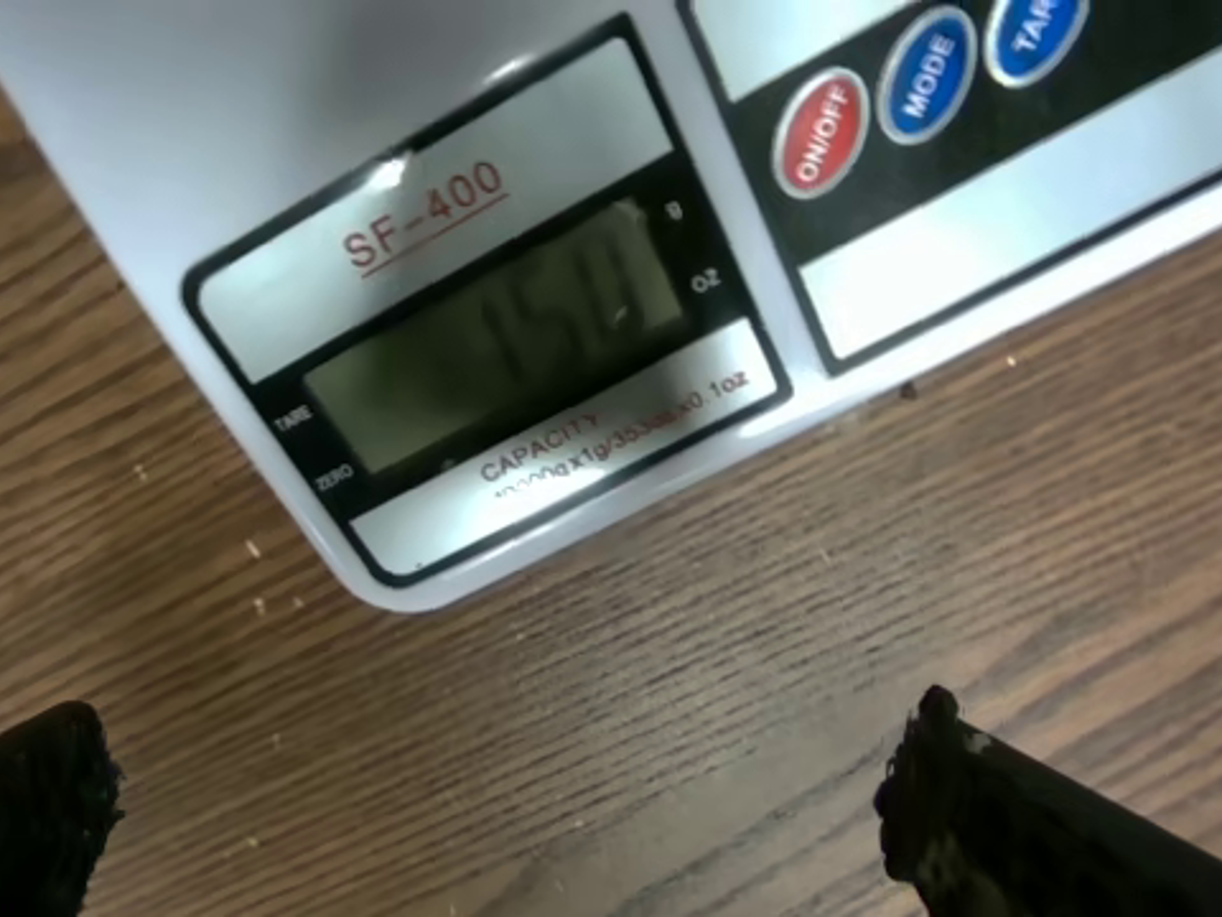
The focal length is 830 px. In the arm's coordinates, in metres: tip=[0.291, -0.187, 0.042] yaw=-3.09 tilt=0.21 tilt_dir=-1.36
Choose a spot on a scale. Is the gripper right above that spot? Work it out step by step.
Scale: pixel (462, 103)
Going straight down, the gripper lands at: (523, 582)
Gap right in the image ≈ -0.008 m
Gap up in the image ≈ 0.074 m
Image right, in the arm's axes = (cos(yaw), sin(yaw)) = (cos(-3.09), sin(-3.09)) = (-0.999, -0.052)
Image up, in the arm's axes = (-sin(yaw), cos(yaw)) = (0.052, -0.999)
Move = gap right × image right + gap up × image up = -0.008 × (-0.999, -0.052) + 0.074 × (0.052, -0.999) = (0.012, -0.074) m
New position = tip + move = (0.291, -0.187) + (0.012, -0.074) = (0.303, -0.261) m
Length of the move = √(0.012² + (-0.074)²) = 0.075 m
Lined up (within 0.02 m)? 0.075 ≥ 0.02, so no
